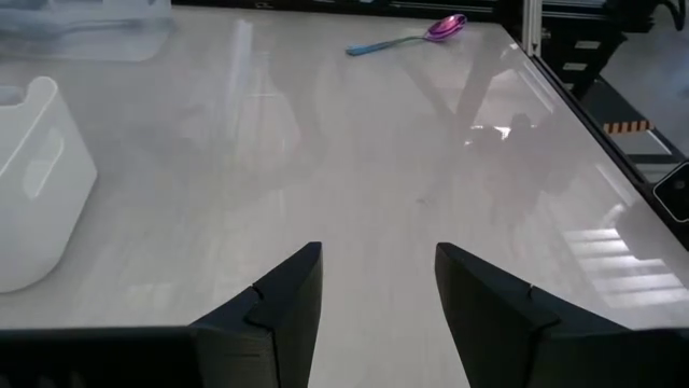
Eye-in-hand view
Q1. What's the remaining forward stroke to the teal handle @ (355, 50), in m?
A1. 0.433 metres.

Q2. Tell me the horizontal and vertical moves to align the end effector with the teal handle @ (355, 50). Report lengths in m.
A2. Left: 0.000 metres; up: 0.083 metres.

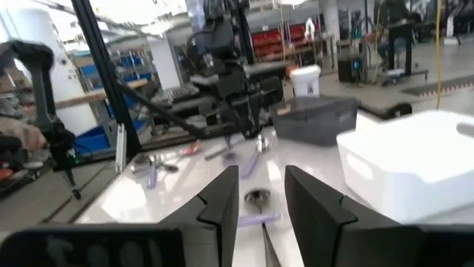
Q3. What's the remaining forward stroke to the white bin @ (407, 158), in m?
A3. 0.275 metres.

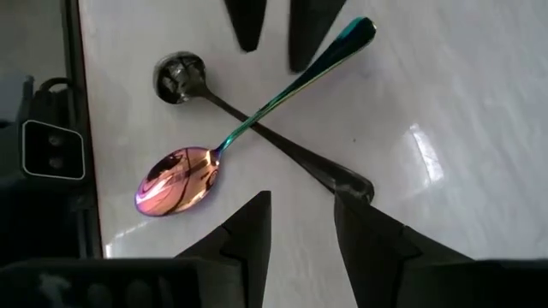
Q4. What's the remaining forward stroke to the teal-handled spoon @ (175, 185), in m?
A4. 0.067 metres.

